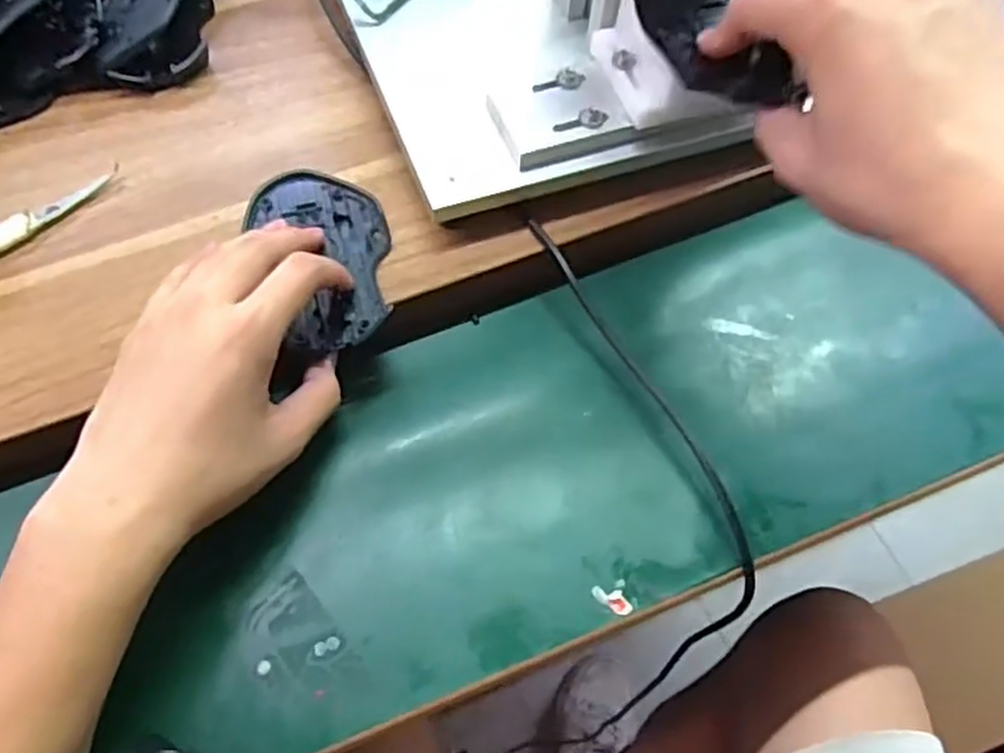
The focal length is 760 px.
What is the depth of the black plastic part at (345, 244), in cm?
39.0
